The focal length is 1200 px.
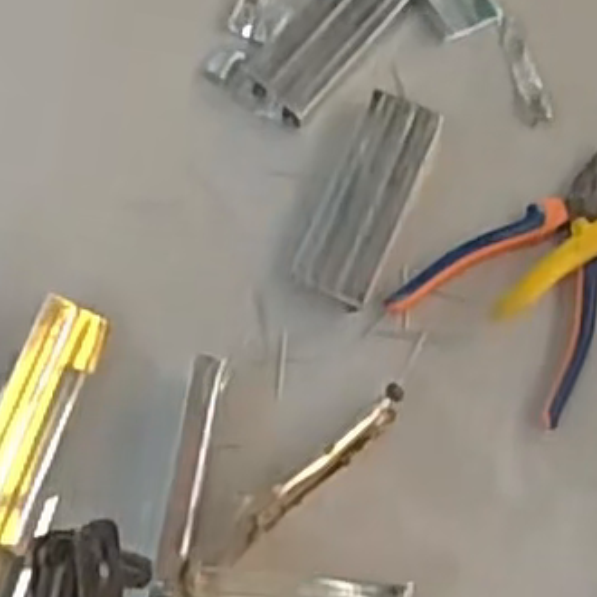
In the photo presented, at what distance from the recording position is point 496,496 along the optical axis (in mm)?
697

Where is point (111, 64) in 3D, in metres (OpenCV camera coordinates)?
(-0.124, -0.157, 0.818)

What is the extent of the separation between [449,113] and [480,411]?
0.204m

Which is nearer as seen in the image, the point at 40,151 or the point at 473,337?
the point at 473,337

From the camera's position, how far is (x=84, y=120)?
0.806 m

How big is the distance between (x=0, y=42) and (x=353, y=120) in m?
0.247

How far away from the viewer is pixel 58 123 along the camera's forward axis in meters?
0.806

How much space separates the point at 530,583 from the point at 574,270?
187 mm

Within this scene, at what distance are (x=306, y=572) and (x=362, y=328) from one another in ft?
0.494

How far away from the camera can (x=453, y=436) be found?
712 millimetres

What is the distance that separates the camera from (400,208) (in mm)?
761

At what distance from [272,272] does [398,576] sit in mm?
202

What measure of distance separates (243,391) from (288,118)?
0.601ft

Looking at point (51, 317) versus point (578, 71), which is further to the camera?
point (578, 71)

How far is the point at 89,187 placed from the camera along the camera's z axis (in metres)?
0.787

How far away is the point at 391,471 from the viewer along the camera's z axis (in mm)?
710

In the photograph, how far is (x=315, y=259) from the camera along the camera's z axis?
0.755 m

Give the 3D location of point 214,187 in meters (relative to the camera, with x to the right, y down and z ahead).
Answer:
(-0.053, -0.071, 0.778)

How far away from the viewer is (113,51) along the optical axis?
82.0cm

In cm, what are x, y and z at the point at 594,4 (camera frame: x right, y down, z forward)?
(20.3, -20.2, 80.6)
